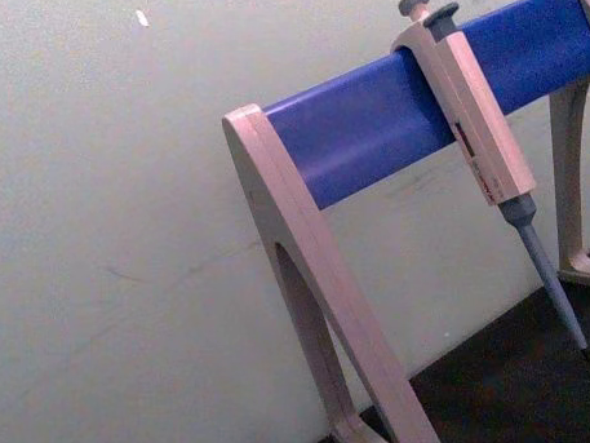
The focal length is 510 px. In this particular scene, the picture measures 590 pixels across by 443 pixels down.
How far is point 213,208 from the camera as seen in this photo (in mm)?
418

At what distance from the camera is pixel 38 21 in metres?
0.358

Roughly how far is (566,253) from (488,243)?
0.069m

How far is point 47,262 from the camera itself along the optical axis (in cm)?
37.9

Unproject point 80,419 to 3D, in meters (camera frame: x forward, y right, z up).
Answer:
(0.402, -0.171, -0.157)

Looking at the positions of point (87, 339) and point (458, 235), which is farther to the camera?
point (458, 235)

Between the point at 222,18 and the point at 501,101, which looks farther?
the point at 222,18

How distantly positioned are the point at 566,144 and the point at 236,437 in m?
0.372

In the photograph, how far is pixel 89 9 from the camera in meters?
0.367

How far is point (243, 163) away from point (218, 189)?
129 mm

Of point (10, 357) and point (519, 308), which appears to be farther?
point (519, 308)

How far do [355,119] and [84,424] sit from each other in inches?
12.62

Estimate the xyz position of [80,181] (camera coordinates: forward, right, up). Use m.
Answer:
(0.380, -0.160, 0.030)

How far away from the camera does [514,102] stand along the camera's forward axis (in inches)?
12.44

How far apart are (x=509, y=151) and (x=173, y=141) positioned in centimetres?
24.8

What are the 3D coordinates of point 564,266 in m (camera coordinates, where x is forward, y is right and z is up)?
(0.479, 0.257, -0.043)

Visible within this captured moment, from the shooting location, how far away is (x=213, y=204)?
0.418 meters

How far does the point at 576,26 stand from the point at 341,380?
29.5cm

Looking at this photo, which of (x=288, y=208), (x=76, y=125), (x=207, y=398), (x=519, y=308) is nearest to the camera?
(x=288, y=208)

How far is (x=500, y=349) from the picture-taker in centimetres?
45.7

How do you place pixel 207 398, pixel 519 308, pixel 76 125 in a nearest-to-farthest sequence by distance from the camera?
1. pixel 76 125
2. pixel 207 398
3. pixel 519 308

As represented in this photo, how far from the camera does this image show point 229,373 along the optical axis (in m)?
0.437

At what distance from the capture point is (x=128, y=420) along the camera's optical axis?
1.359ft
